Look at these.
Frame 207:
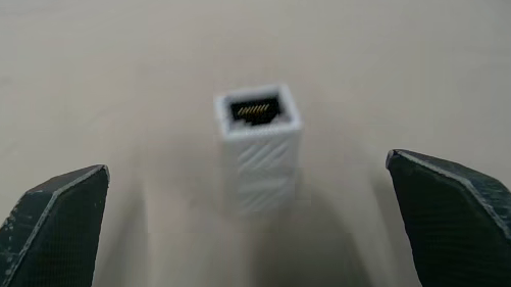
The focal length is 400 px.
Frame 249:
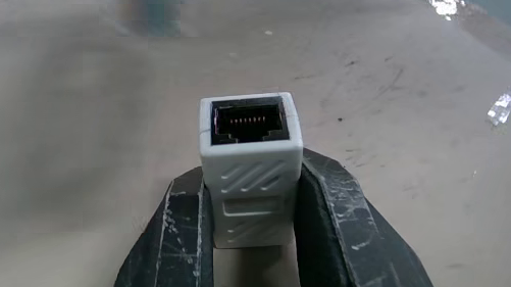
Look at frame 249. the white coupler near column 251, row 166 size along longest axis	0.04 metres
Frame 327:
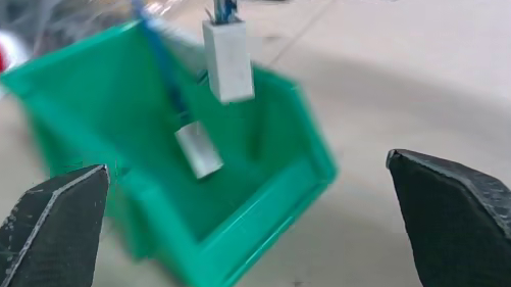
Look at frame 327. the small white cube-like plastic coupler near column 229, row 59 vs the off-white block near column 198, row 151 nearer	the small white cube-like plastic coupler
